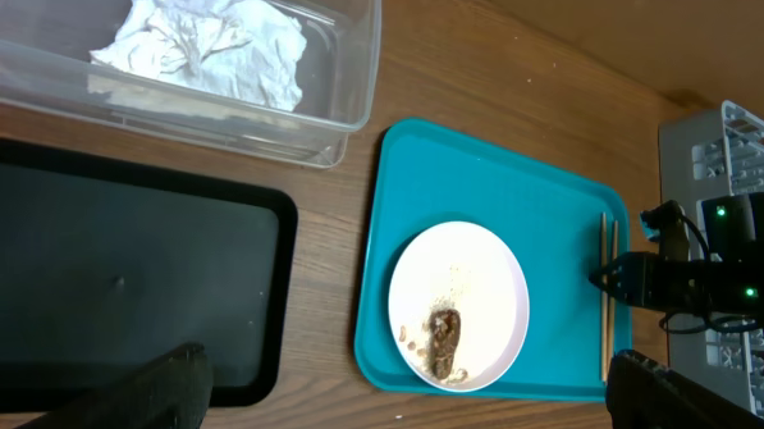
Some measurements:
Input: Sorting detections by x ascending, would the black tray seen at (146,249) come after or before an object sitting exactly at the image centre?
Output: before
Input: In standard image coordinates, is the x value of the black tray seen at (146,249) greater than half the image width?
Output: no
